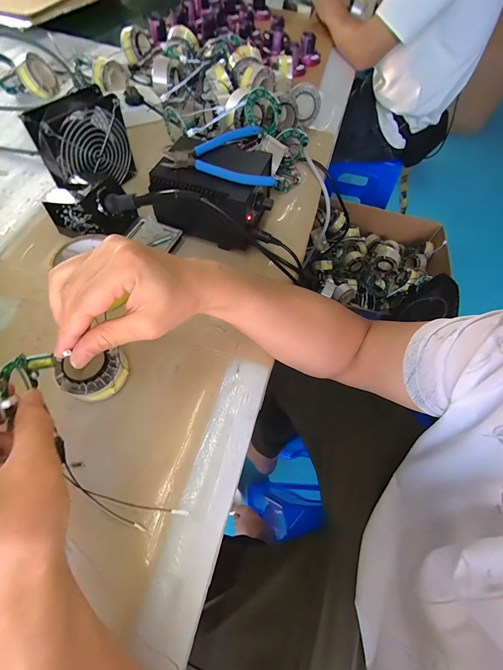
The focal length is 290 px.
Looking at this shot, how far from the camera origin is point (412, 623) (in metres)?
0.293

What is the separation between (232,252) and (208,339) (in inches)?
5.93

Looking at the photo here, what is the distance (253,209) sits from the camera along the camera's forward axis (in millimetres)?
414

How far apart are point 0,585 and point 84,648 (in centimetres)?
6.5

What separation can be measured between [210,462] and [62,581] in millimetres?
144

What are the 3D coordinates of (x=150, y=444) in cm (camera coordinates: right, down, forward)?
(-10.6, 11.5, 30.8)

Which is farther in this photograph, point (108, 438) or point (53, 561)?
point (108, 438)

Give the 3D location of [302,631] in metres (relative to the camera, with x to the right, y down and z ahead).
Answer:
(0.057, 0.333, 0.327)

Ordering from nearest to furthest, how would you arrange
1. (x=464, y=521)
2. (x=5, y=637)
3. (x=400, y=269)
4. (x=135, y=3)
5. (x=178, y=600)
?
(x=5, y=637), (x=178, y=600), (x=464, y=521), (x=400, y=269), (x=135, y=3)

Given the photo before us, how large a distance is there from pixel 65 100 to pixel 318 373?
0.484 metres

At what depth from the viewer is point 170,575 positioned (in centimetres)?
25.5

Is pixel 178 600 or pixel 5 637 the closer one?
pixel 5 637

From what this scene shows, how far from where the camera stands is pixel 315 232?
916 millimetres

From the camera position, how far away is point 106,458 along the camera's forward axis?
0.289 meters

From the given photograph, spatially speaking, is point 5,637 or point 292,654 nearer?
point 5,637

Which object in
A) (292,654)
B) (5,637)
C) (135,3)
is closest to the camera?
(5,637)

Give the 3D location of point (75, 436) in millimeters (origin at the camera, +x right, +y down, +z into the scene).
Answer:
(-177, 102, 294)

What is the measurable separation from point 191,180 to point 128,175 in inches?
7.45

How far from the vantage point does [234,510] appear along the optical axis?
856mm

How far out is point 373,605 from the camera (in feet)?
1.103

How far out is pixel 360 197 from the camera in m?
1.529

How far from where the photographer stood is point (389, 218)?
1013 millimetres

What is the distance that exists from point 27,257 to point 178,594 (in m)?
0.432
